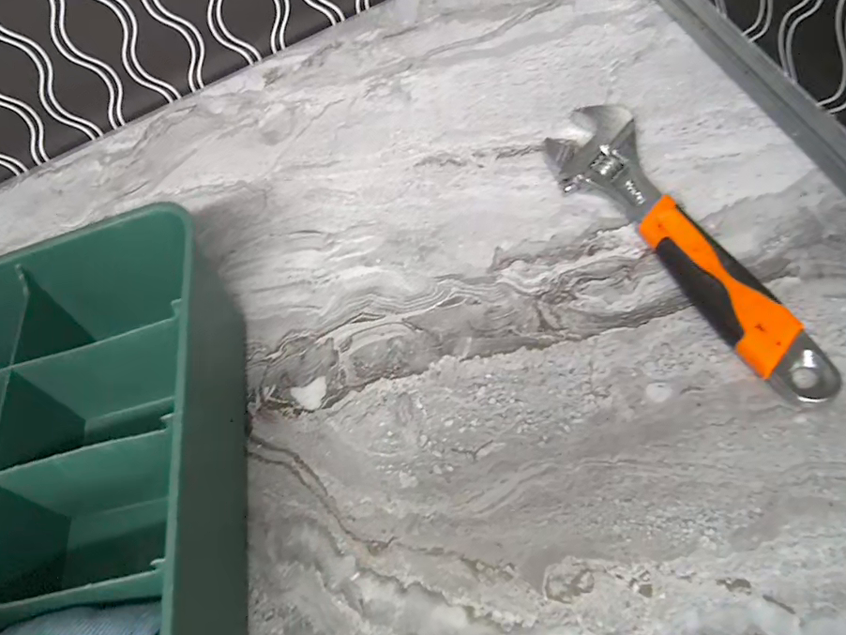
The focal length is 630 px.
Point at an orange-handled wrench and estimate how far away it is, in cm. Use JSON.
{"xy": [693, 249], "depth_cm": 30.3}
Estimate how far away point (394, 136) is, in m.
0.428
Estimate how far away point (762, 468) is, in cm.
26.1
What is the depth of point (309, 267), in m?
0.393
